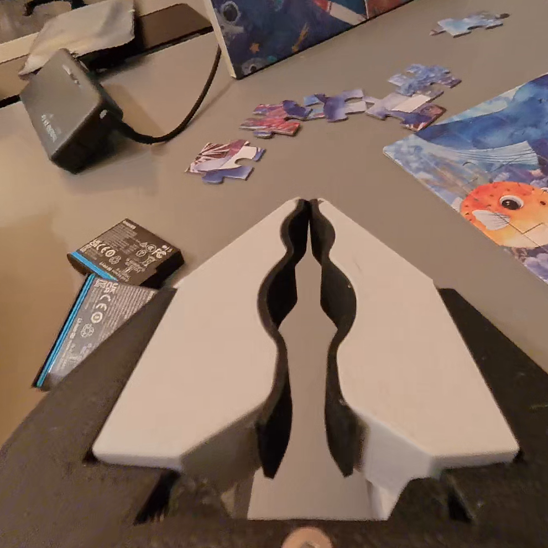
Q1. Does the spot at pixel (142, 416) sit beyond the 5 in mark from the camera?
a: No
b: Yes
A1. a

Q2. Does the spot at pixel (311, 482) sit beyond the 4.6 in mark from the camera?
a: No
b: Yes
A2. b

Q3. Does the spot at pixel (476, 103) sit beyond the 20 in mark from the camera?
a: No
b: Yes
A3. a

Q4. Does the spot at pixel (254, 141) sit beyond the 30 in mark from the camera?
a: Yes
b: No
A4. b

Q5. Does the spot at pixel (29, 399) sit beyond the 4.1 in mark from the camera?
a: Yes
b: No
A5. a

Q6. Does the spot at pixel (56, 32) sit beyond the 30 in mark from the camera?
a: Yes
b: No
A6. b

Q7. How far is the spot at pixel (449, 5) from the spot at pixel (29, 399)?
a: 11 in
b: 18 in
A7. b

